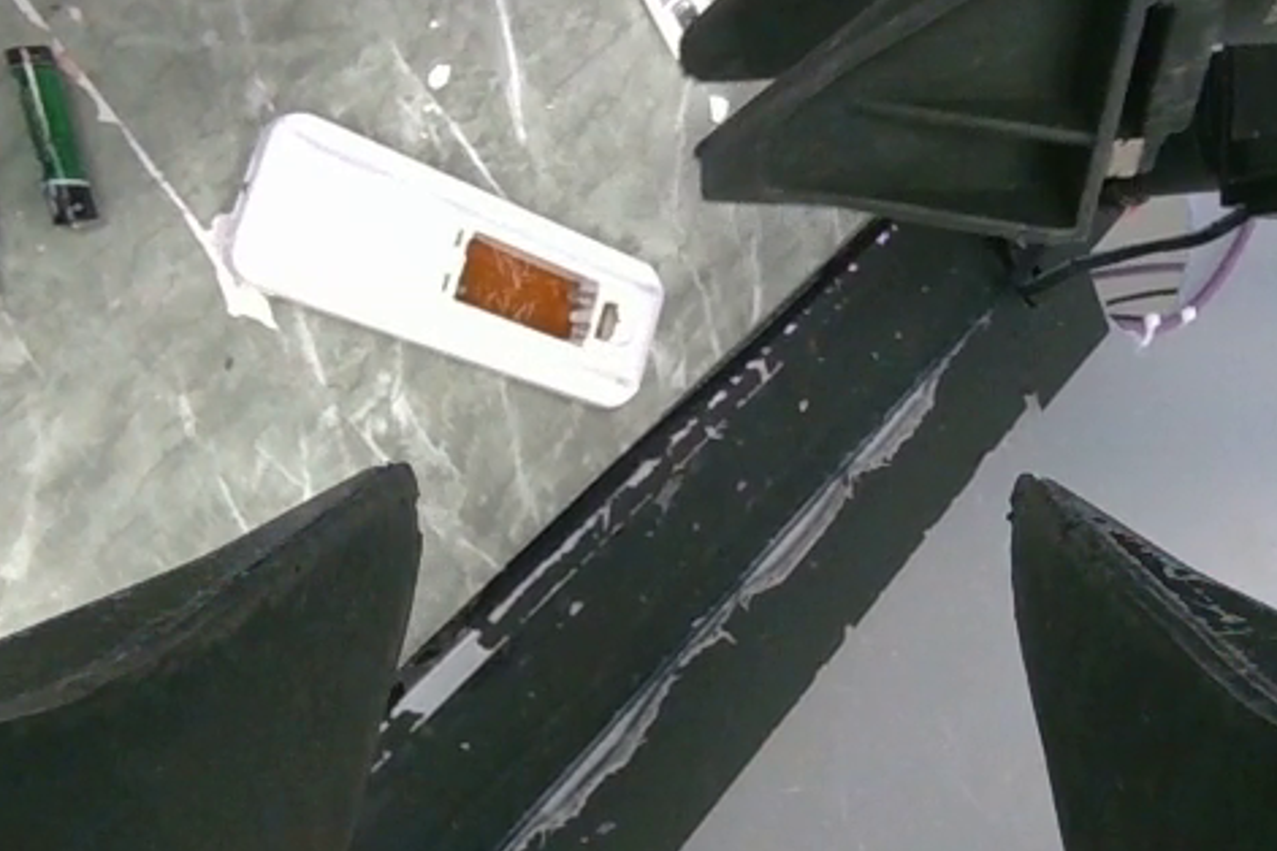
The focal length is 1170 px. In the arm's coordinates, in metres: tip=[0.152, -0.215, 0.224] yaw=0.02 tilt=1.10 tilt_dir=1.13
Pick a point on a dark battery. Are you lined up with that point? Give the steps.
Dark battery: pixel (31, 60)
Going straight down, the gripper lands at: (216, 443)
Offset right in the image ≈ -0.048 m
Offset up in the image ≈ 0.091 m
Image right, in the arm's axes = (cos(yaw), sin(yaw)) = (cos(0.02), sin(0.02)) = (1.000, 0.020)
Image up, in the arm's axes = (-sin(yaw), cos(yaw)) = (-0.020, 1.000)
Move = offset right × image right + offset up × image up = -0.048 × (1.000, 0.020) + 0.091 × (-0.020, 1.000) = (-0.050, 0.090) m
Goal = tip + move = (0.152, -0.215) + (-0.050, 0.090) = (0.102, -0.125) m
Distance to move = √((-0.050)² + 0.090²) = 0.103 m
Lined up (within 0.02 m)? 0.103 ≥ 0.02, so no
